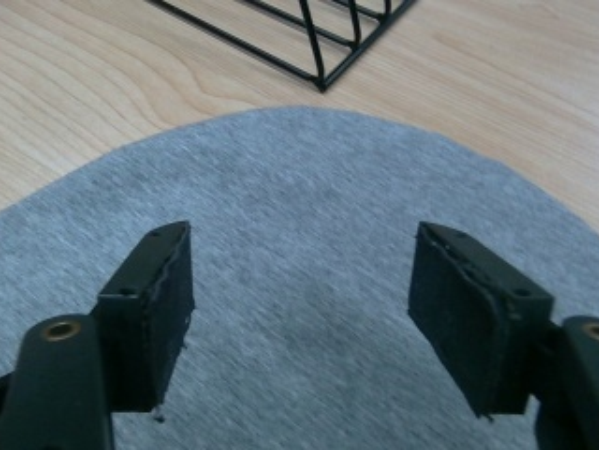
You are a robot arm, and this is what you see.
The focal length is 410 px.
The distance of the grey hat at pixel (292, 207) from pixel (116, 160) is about 2.8 inches.
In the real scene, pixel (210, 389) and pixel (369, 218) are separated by 3.2 inches, point to point.
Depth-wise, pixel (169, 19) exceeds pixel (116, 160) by 2.4 inches.
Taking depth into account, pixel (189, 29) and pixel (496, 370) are 8.3 inches apart.
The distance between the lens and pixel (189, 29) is 8.3 inches.
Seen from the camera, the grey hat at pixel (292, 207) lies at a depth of 6.1 inches.
